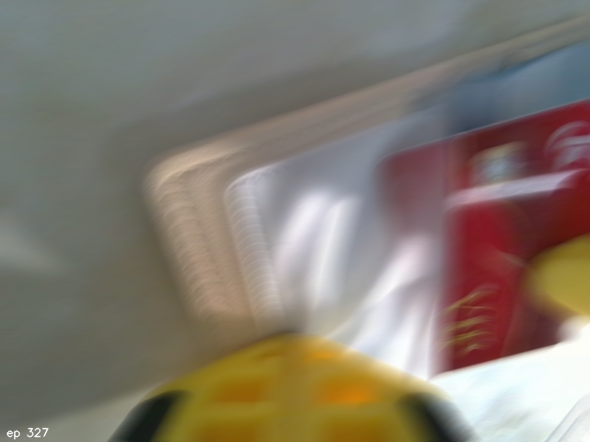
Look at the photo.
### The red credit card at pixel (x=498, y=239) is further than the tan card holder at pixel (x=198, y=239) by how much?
0.026 m

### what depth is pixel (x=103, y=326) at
0.071 m

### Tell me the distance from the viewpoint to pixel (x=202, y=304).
0.078 m

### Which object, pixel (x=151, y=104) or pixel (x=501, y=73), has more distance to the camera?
pixel (x=501, y=73)

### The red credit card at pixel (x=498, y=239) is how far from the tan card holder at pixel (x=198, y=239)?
0.079 m

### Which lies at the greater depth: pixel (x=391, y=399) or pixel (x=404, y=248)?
pixel (x=404, y=248)

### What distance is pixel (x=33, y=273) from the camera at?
0.062 m

